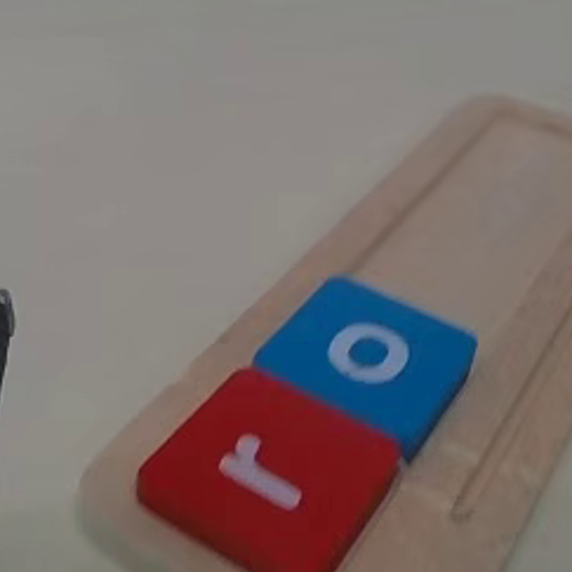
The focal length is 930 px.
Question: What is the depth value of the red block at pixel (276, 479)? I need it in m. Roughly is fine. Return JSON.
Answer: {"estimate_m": 0.14}

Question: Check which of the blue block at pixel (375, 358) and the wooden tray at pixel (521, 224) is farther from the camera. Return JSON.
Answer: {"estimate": "wooden tray"}

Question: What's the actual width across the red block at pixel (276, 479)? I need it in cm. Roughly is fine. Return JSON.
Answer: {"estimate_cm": 3}

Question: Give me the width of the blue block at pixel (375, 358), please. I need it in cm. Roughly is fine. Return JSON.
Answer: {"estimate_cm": 3}

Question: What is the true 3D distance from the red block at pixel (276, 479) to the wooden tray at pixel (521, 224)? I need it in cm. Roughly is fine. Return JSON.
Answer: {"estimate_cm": 9}

